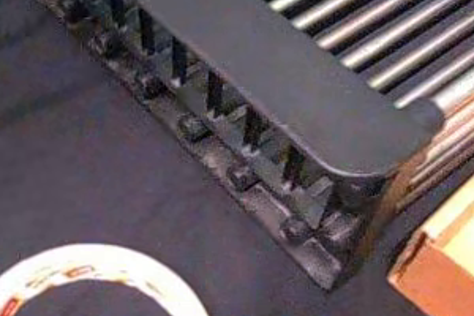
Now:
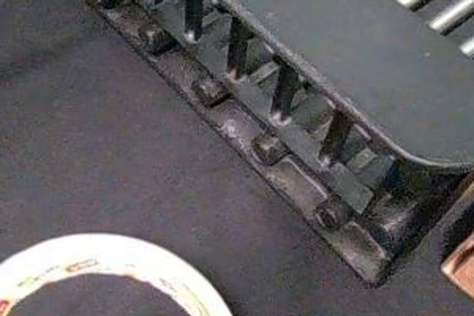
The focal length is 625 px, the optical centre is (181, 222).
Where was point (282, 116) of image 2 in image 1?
[251, 148]
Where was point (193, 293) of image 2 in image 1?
[175, 296]
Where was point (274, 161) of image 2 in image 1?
[246, 187]
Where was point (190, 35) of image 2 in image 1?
[176, 81]
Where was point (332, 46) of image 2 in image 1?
[277, 86]
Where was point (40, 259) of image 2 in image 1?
[44, 265]
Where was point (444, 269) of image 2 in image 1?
[390, 278]
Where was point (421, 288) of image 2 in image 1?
[369, 294]
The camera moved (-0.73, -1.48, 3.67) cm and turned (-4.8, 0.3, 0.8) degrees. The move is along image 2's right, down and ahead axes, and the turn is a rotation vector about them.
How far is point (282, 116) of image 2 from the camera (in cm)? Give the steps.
In image 1: (251, 148)
Lens distortion: small
Corrected for the turn = (251, 148) rotated by (4.8, -0.3, -0.8) degrees = (247, 93)
Disparity in x = 247 - 282 = -35 px
Pixels from centre = 247 - 181 = 66 px
Depth = (focal length · move right - pixels from centre · move ahead) / disparity = (625 · (-0.73) - 66 · 3.67) / (-35) = (-456.25 - 242.22) / (-35) = -698.47 / (-35) = 20.0 cm
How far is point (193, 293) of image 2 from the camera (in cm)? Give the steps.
In image 1: (175, 296)
Lens distortion: small
Corrected for the turn = (175, 296) rotated by (4.8, -0.3, -0.8) degrees = (172, 243)
Disparity in y = 243 - 293 = -50 px
Pixels from centre = 243 - 222 = 21 px
Depth = (focal length · move down - pixels from centre · move ahead) / disparity = (625 · (-1.48) - 21 · 3.67) / (-50) = (-925 - 77.07) / (-50) = -1002.07 / (-50) = 20.0 cm
